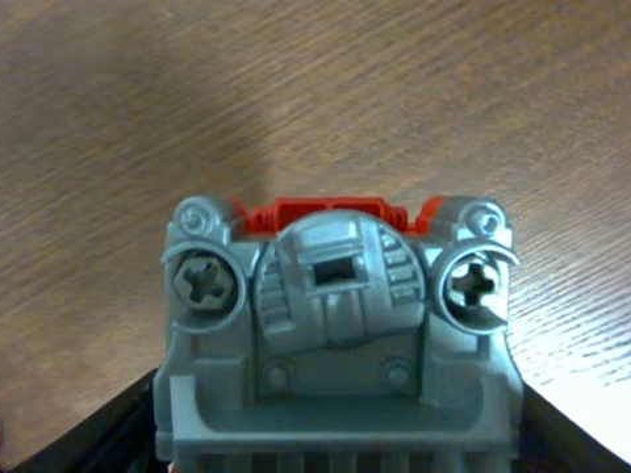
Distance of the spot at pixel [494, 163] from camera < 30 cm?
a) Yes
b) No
a) Yes
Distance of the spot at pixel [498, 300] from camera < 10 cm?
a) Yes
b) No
a) Yes
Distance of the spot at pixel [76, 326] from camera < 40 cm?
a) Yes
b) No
a) Yes
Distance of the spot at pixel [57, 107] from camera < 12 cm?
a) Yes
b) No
b) No
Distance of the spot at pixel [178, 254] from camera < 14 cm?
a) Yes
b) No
a) Yes
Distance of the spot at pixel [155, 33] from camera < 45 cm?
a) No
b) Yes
b) Yes
